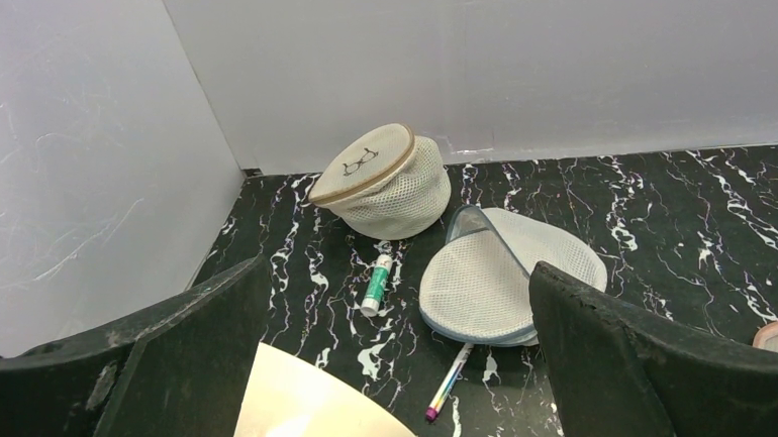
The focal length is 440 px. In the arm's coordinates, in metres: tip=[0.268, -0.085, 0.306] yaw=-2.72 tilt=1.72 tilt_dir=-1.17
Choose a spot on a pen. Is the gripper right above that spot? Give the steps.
Pen: at (448, 379)
Spot straight below the gripper: below the picture
Gap right in the picture ≈ 0.008 m
Gap up in the picture ≈ 0.115 m
Picture right, in the arm's axes = (cos(yaw), sin(yaw)) = (cos(-2.72), sin(-2.72)) = (-0.912, -0.409)
Picture up, in the arm's axes = (-sin(yaw), cos(yaw)) = (0.409, -0.912)
Move = gap right × picture right + gap up × picture up = 0.008 × (-0.912, -0.409) + 0.115 × (0.409, -0.912) = (0.040, -0.108) m
New position = tip + move = (0.268, -0.085) + (0.040, -0.108) = (0.308, -0.193) m
Length of the move = √(0.040² + (-0.108)²) = 0.115 m
Lined up (within 0.02 m)? 0.115 ≥ 0.02, so no
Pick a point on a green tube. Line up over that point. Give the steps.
Green tube: at (377, 284)
Spot straight below the gripper: below the picture
Gap right in the picture ≈ -0.067 m
Gap up in the picture ≈ 0.235 m
Picture right, in the arm's axes = (cos(yaw), sin(yaw)) = (cos(-2.72), sin(-2.72)) = (-0.912, -0.409)
Picture up, in the arm's axes = (-sin(yaw), cos(yaw)) = (0.409, -0.912)
Move = gap right × picture right + gap up × picture up = -0.067 × (-0.912, -0.409) + 0.235 × (0.409, -0.912) = (0.157, -0.187) m
New position = tip + move = (0.268, -0.085) + (0.157, -0.187) = (0.425, -0.272) m
Length of the move = √(0.157² + (-0.187)²) = 0.244 m
Already lined up (within 0.02 m)? 0.244 ≥ 0.02, so no
